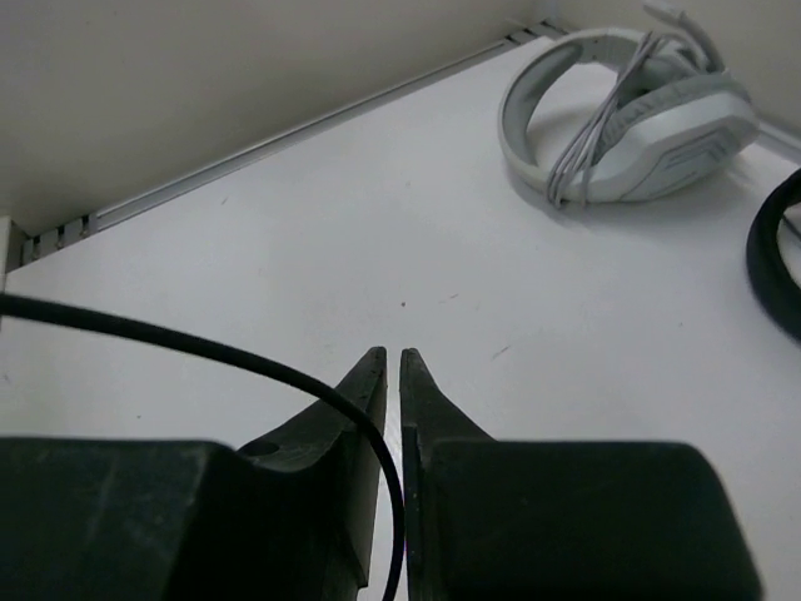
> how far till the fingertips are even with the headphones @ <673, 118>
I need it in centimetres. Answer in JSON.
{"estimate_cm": 23.7}
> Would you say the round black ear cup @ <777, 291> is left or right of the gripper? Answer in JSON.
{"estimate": "right"}
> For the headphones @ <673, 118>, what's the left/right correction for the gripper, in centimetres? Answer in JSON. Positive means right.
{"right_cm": 18.9}
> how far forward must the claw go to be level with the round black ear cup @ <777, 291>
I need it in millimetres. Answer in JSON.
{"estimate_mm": 128}
